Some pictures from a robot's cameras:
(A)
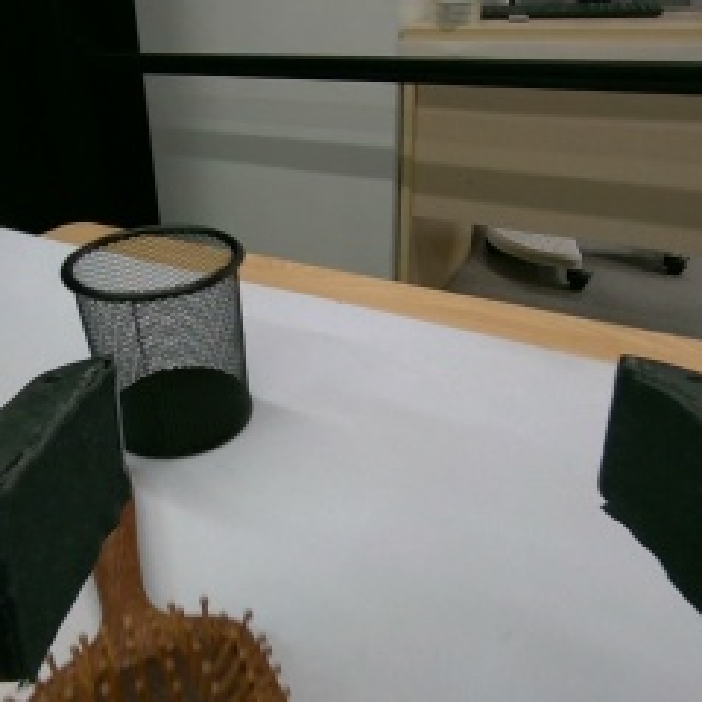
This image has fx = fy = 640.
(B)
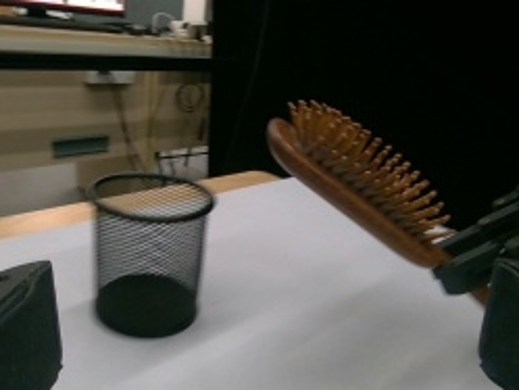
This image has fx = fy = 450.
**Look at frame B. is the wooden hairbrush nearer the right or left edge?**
right

